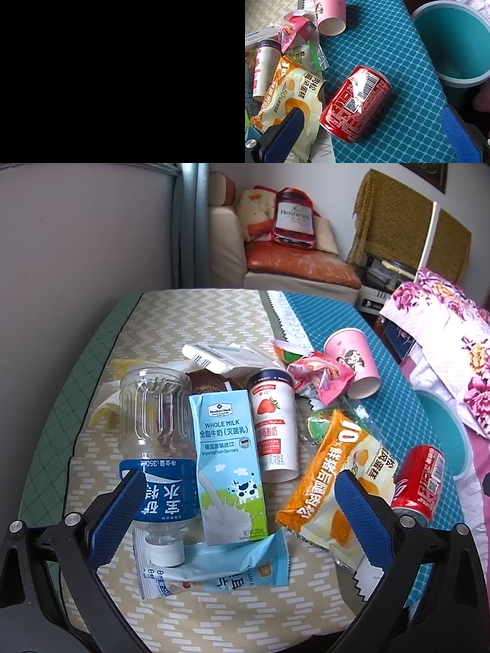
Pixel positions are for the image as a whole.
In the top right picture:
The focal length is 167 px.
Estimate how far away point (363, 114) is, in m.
0.188
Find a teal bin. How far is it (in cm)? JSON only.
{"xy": [456, 41], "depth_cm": 47.7}
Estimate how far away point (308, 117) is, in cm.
20.8
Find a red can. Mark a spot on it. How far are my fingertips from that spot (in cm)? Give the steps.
Where the fingertips would meet: pixel (373, 107), depth ≈ 12.9 cm
Red can: pixel (356, 103), depth ≈ 19.2 cm
Ahead = object depth - fingertip depth = 19.2 - 12.9 = 6.3 cm
Right of the fingertips ≈ -2.0 cm
Down from the fingertips ≈ 1.3 cm
Total distance = √(ahead² + right² + down²) = √(6.3² + (-2.0)² + 1.3²) = 6.7 cm
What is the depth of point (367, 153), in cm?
20.3
